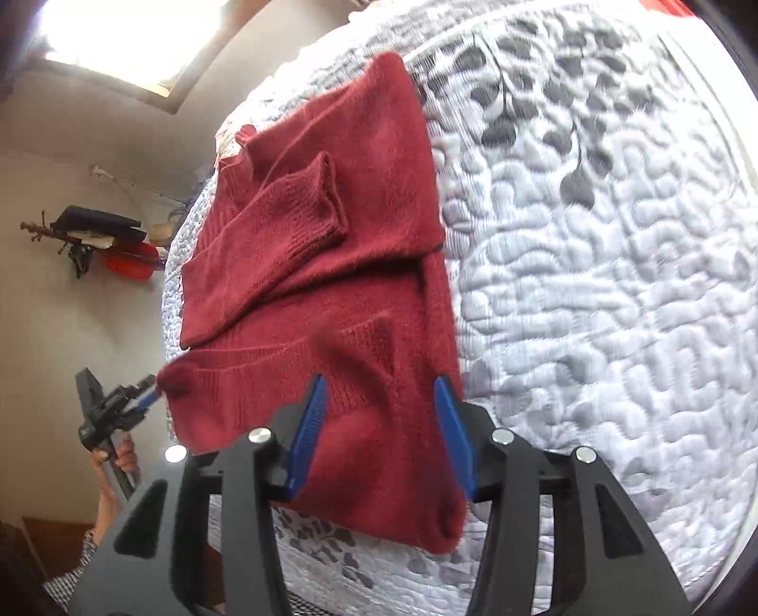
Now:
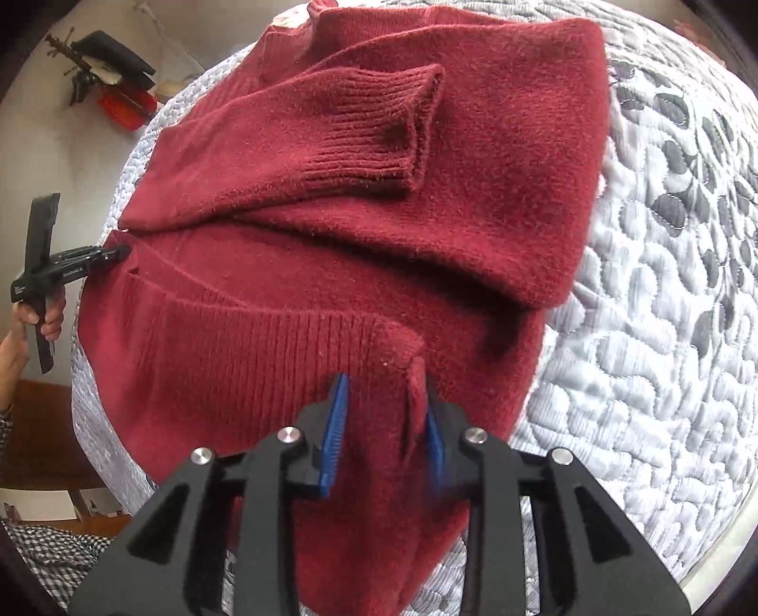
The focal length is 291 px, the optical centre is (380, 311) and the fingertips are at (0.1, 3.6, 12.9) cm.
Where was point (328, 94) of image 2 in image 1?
[280, 199]
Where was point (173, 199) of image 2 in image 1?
[217, 310]
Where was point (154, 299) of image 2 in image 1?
[231, 377]
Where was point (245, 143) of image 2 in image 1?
[249, 252]
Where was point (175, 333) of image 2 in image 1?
[258, 387]
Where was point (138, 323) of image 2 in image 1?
[226, 400]
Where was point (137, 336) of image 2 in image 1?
[229, 408]
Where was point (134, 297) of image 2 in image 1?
[215, 385]
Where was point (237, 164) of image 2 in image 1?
[250, 267]
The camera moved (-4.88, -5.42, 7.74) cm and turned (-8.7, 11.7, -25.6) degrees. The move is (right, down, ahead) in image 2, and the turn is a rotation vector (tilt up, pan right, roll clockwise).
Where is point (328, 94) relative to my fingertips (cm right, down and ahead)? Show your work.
In image 1: (280, 199)
Lens distortion: too large to triangulate
Depth ≈ 14.3 cm
Right of the camera ≈ -3.3 cm
Down from the camera ≈ -13.7 cm
Offset = (right, down, depth) - fingertips = (-3.3, -13.7, 14.3) - (0.1, 3.6, 12.9) = (-3.4, -17.3, 1.4) cm
Would closing now pinch that exact spot? no
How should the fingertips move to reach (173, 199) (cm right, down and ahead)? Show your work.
In image 1: (217, 310)
Lens distortion: too large to triangulate
Depth ≈ 20.8 cm
Right of the camera ≈ -19.6 cm
Down from the camera ≈ -10.6 cm
Offset = (right, down, depth) - fingertips = (-19.6, -10.6, 20.8) - (0.1, 3.6, 12.9) = (-19.7, -14.2, 7.9) cm
Would closing now pinch that exact spot? no
